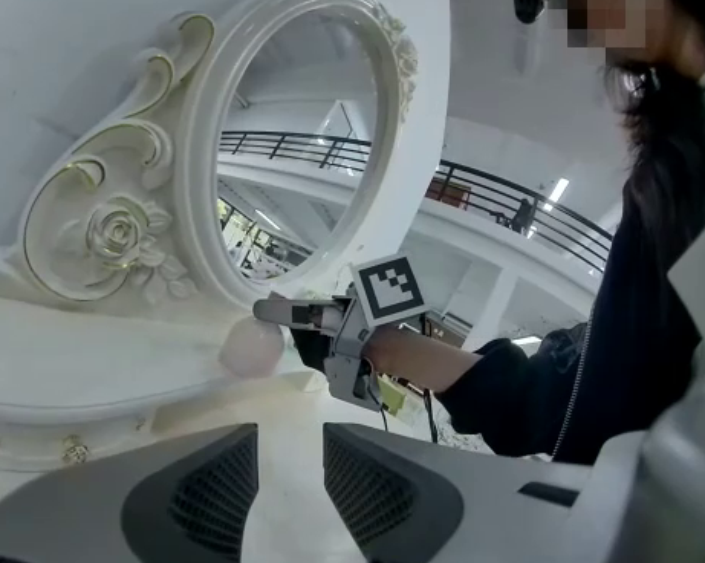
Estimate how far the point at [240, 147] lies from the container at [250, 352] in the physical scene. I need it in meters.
5.852

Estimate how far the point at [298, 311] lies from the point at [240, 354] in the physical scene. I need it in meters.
0.091

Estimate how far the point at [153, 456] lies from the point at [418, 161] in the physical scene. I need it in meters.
1.012

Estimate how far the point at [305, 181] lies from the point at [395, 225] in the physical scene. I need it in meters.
3.352

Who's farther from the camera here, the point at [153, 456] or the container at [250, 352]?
container at [250, 352]

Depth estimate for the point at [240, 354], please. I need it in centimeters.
23.9

